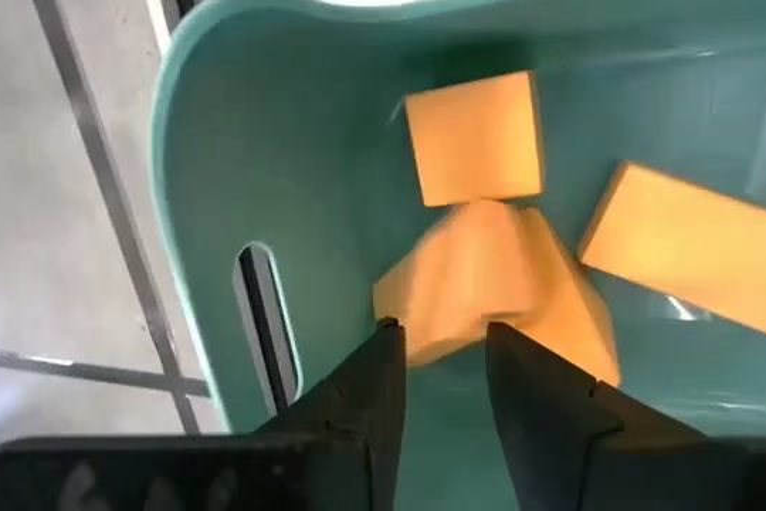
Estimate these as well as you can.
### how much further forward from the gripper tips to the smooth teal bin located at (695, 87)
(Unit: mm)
around 41mm

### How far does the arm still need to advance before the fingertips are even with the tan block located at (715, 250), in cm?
around 2.0cm

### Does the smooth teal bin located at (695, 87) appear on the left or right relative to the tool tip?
right

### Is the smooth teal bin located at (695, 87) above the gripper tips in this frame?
yes

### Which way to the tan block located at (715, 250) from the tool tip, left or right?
right

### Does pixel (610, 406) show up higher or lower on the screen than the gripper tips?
lower

